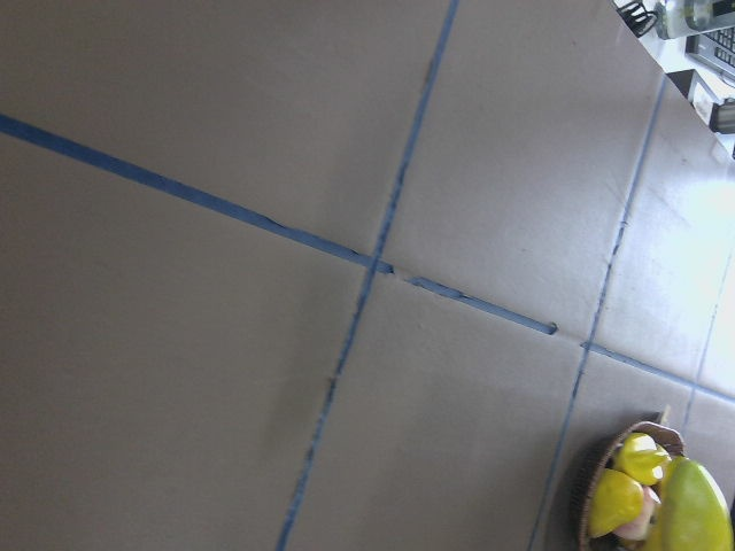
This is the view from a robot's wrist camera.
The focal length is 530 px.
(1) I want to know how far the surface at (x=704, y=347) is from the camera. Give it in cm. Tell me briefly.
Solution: 97.0 cm from the camera.
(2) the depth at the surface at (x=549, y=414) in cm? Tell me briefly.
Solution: Approximately 68.0 cm.
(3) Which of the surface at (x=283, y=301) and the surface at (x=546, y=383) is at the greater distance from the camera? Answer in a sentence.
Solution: It would be the surface at (x=546, y=383).
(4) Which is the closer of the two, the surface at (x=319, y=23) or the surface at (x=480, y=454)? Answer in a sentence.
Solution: That would be the surface at (x=319, y=23).
